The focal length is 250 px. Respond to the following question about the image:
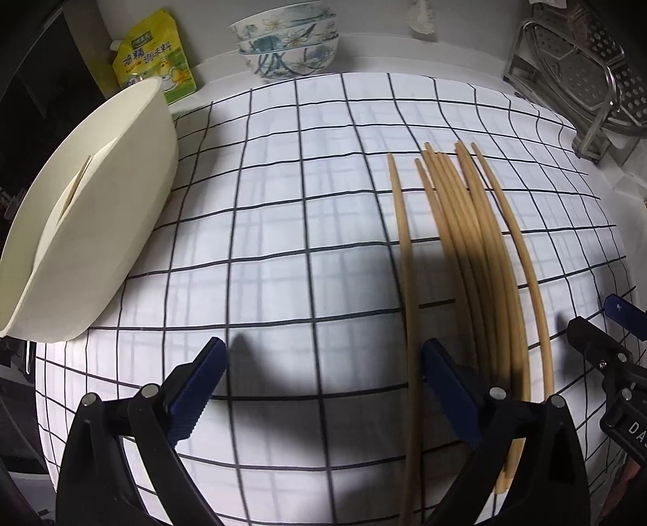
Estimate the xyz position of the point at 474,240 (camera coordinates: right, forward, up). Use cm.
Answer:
(9.3, 13.2, 1.9)

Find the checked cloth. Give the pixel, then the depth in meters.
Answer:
(282, 242), 0.144 meters

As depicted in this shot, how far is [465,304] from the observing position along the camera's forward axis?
0.388 ft

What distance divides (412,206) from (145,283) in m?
0.188

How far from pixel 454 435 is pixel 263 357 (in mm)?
109

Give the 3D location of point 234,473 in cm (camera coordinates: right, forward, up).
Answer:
(-4.7, 9.2, -10.7)

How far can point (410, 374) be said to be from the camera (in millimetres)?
109

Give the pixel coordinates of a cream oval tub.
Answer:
(92, 226)

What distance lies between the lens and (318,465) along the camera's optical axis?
0.309 feet

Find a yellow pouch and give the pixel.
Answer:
(151, 53)

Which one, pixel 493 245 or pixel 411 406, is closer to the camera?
pixel 411 406

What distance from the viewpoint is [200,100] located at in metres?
0.254

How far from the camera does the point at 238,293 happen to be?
13.3 cm

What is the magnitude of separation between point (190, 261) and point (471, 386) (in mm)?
164

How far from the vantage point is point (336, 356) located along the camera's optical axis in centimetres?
11.7

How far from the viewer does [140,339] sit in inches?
4.93

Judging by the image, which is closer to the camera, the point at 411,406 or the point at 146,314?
the point at 411,406

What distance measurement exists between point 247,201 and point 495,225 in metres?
0.168

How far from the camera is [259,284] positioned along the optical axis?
0.441 feet

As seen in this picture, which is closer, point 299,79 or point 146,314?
point 146,314
